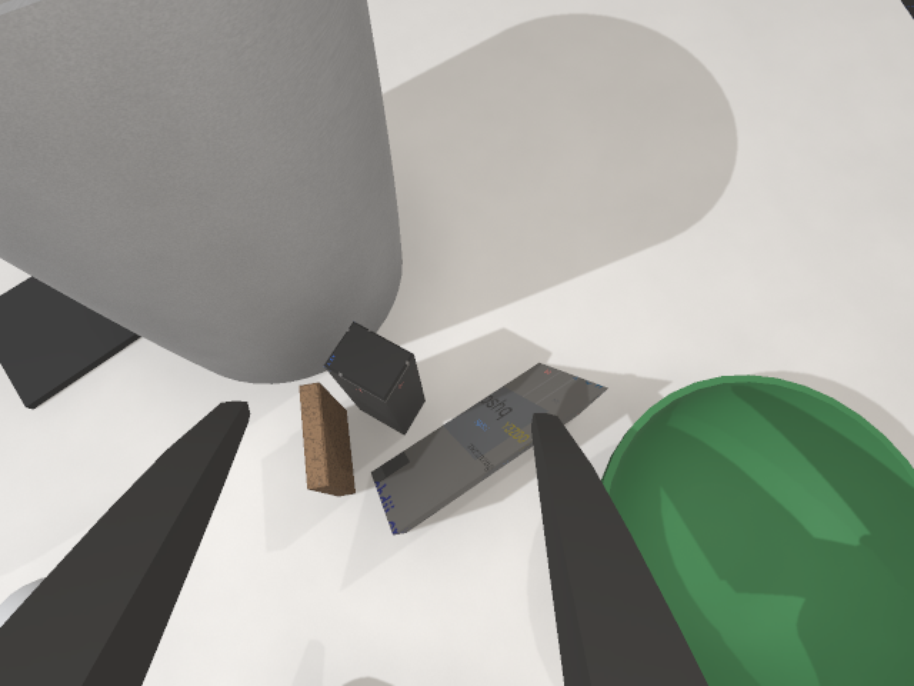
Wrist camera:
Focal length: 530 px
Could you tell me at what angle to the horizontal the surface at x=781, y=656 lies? Around 42°
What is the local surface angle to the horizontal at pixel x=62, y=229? Around 90°
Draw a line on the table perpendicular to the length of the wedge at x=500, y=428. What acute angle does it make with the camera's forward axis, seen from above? Around 33°
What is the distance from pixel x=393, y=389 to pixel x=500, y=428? Around 2.3 in
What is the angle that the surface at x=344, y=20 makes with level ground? Around 90°
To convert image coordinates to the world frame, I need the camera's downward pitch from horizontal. Around 71°
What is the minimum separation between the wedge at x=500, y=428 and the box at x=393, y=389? Around 0.2 in
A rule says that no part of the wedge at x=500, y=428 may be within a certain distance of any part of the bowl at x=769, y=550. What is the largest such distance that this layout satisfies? Around 0.7 in
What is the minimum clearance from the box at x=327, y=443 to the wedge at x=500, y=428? Around 0.3 in
